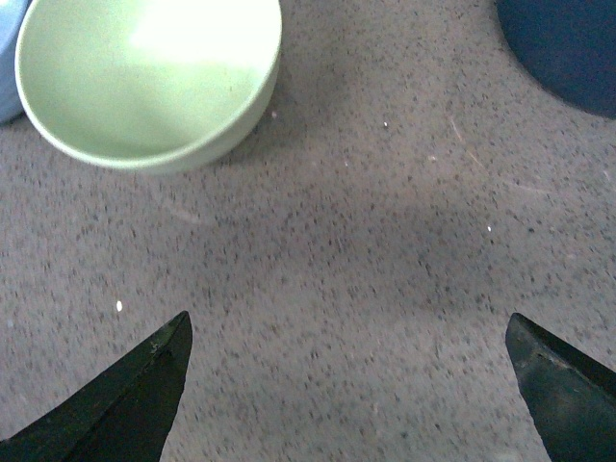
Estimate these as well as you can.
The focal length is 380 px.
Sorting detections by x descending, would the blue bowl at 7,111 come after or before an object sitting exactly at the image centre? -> After.
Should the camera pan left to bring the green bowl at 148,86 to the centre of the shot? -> Yes.
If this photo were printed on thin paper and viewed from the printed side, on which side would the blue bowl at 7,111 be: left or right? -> Left.
